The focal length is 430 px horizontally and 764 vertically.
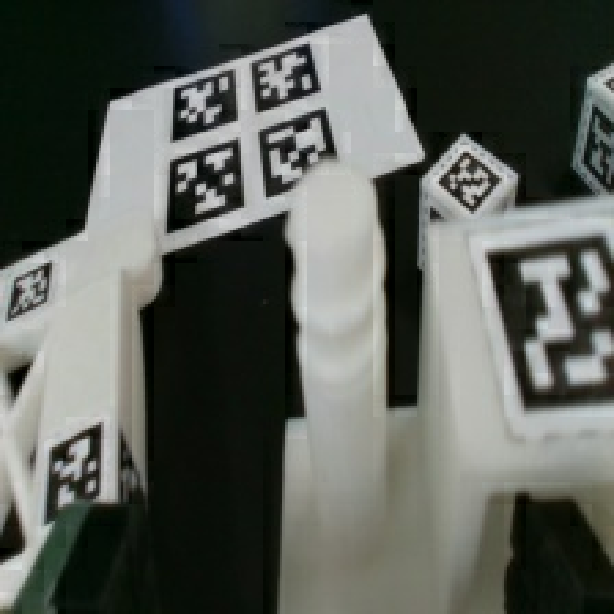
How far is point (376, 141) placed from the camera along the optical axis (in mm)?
275

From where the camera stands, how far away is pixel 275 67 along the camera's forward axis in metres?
0.337

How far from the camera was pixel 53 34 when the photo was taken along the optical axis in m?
0.431

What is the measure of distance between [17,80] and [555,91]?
43.7cm

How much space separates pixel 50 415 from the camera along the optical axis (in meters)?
0.168

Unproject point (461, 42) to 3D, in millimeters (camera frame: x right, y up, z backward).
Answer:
(110, 107, -318)

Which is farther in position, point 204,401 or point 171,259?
point 171,259

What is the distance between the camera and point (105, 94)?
0.355 meters

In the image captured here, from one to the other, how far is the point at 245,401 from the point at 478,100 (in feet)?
0.624

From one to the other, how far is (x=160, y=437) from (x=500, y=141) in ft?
0.694

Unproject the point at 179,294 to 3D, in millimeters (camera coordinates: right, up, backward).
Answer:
(-72, 2, -236)

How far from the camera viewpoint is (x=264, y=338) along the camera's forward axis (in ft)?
0.704

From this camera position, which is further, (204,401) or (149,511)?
(204,401)

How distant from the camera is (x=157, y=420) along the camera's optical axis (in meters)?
0.200

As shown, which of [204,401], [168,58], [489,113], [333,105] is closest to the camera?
[204,401]

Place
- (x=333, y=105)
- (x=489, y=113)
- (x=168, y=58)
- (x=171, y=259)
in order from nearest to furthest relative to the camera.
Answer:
1. (x=171, y=259)
2. (x=489, y=113)
3. (x=333, y=105)
4. (x=168, y=58)

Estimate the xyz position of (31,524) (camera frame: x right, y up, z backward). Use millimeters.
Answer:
(-96, -43, -149)

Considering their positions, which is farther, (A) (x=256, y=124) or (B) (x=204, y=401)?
(A) (x=256, y=124)

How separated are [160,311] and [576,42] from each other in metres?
0.290

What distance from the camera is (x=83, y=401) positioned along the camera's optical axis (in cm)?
16.8

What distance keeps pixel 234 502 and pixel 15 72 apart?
369 millimetres

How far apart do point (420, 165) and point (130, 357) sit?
17.1 cm

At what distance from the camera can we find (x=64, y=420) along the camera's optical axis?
165mm
